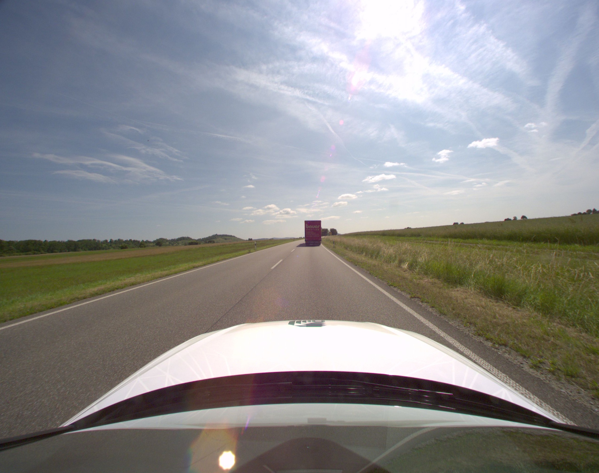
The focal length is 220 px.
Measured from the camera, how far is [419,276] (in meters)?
7.63

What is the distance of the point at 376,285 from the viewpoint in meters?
6.85

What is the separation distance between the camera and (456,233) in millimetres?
20808

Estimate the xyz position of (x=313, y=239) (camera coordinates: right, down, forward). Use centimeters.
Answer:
(142, 65, 3398)

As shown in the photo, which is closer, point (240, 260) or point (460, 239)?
point (240, 260)

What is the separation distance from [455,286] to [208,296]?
693cm

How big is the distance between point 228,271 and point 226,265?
8.96ft

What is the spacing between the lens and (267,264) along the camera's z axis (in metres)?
12.6

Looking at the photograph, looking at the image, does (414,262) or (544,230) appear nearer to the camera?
(414,262)

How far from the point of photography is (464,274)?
6770 millimetres

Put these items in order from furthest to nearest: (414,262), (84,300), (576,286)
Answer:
(414,262), (84,300), (576,286)

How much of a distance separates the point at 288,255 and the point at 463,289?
13.2 metres

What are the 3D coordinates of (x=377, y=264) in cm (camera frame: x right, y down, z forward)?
(360, 142, 1093)

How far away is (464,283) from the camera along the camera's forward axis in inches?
256

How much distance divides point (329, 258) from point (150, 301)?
1099 centimetres

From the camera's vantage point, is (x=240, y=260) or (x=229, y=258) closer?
(x=240, y=260)

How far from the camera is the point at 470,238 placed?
19.1 m

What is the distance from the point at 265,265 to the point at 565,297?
34.0 ft

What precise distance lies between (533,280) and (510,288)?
139 centimetres

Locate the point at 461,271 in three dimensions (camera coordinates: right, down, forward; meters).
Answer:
(4.85, 1.10, 6.88)

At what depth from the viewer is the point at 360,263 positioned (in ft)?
40.1

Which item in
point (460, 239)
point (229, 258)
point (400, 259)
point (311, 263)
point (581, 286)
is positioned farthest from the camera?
point (460, 239)

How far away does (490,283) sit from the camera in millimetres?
5543
